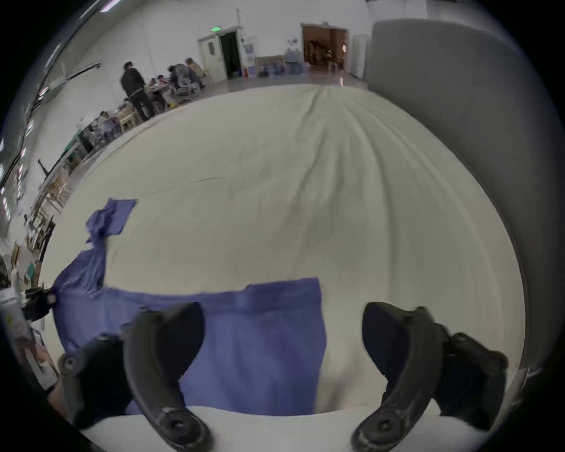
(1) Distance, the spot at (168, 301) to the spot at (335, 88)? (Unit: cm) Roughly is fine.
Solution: ~106 cm
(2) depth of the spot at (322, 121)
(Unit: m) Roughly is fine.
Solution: ~0.38 m
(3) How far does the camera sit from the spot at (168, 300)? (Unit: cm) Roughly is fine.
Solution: ~16 cm
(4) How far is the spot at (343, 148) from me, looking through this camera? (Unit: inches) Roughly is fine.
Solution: ~12 in
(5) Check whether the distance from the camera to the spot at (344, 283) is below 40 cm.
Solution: yes
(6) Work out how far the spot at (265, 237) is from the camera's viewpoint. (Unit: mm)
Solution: ~201 mm
